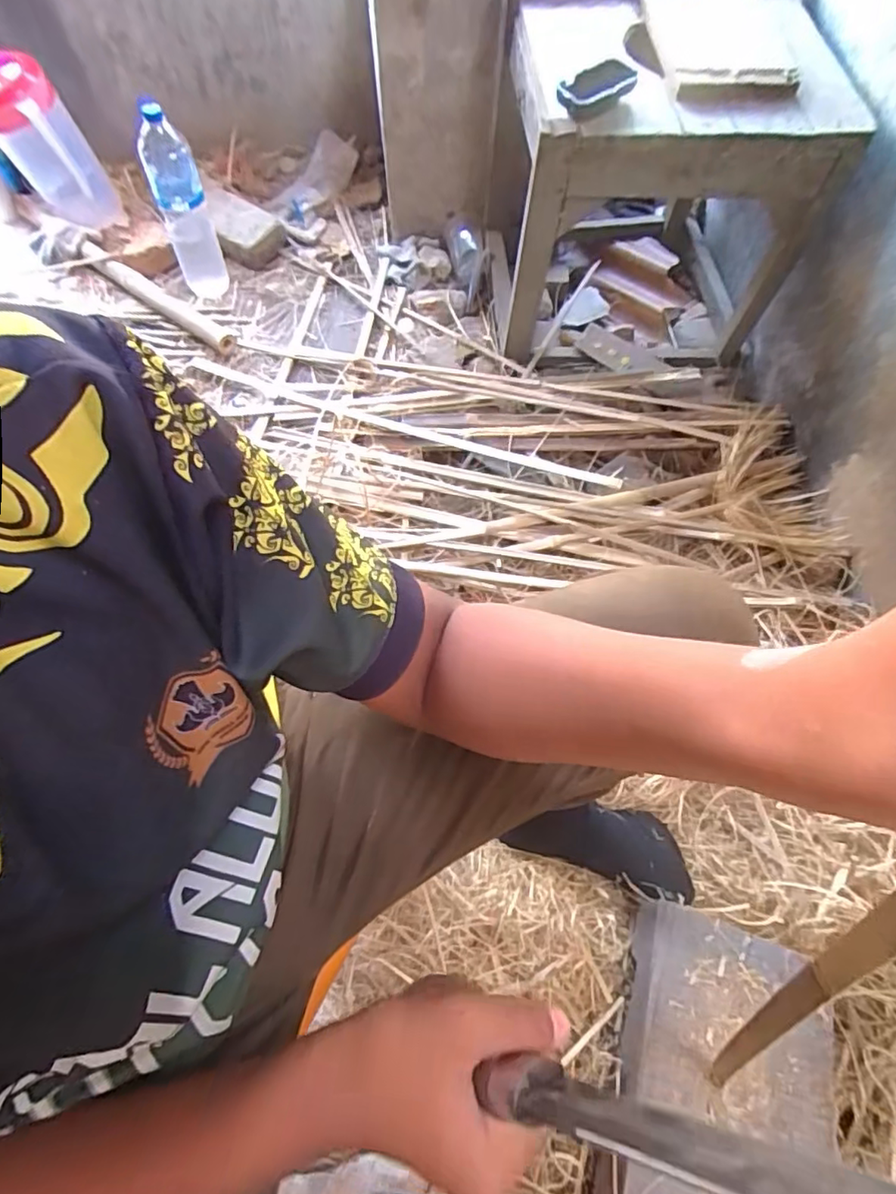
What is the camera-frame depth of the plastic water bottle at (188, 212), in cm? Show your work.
Edge pixels: (145, 99), (216, 299)
Actual span across the line of sight: about 38.4 cm
Apparent span = sqrt((216 - 145)^2 + (299 - 99)^2) = 212 px
Focal length: about 570 px
Distance = focal length * actual span / apparent span = 570 * 38.4 / 212 = 103.2 cm
